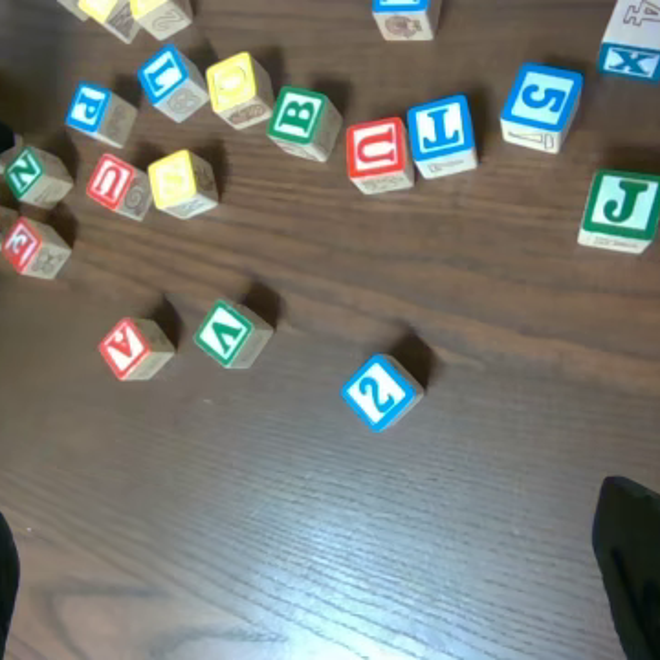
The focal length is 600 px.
Operator: By how much, and which way, is the yellow block seen at column 231, row 74 off to the side of the gripper (centimetres)?
Robot: left 3.4 cm
Operator: Checking: how far is the yellow block seen at column 231, row 74 from my camera right now (centimetres)?
Robot: 35.5 cm
Operator: In the picture from the camera on the wrist, what's the up/down difference between the yellow block seen at column 231, row 74 and the gripper's direction line (centimetres)?
Robot: up 6.2 cm
